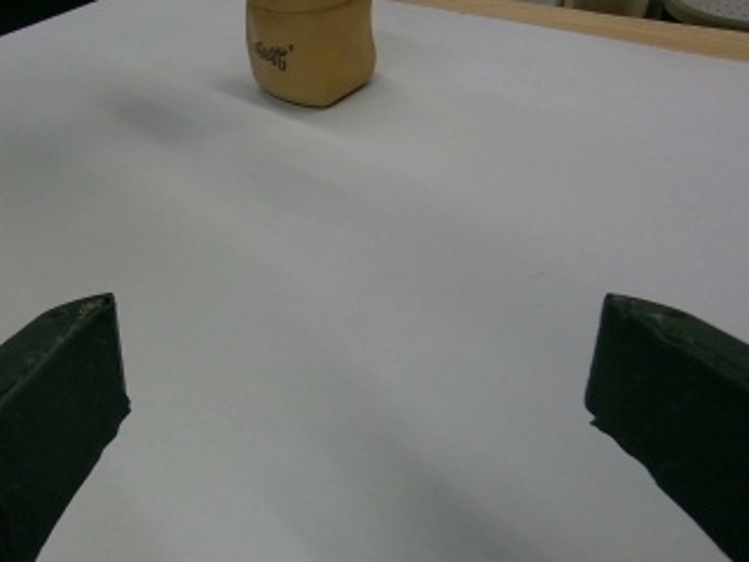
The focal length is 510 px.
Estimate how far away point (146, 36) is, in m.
0.472
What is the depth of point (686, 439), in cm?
7.4
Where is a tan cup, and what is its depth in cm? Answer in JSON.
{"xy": [310, 40], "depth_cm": 29.2}
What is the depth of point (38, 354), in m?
0.068
